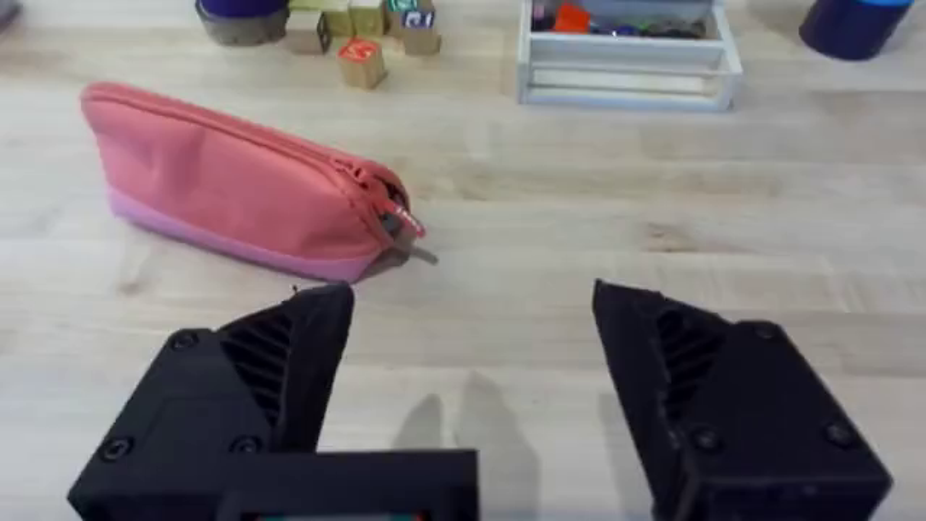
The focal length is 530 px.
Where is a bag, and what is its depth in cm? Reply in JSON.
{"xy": [239, 180], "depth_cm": 32.7}
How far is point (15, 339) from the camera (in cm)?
34.7
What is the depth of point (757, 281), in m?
0.366
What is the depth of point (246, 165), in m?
0.321
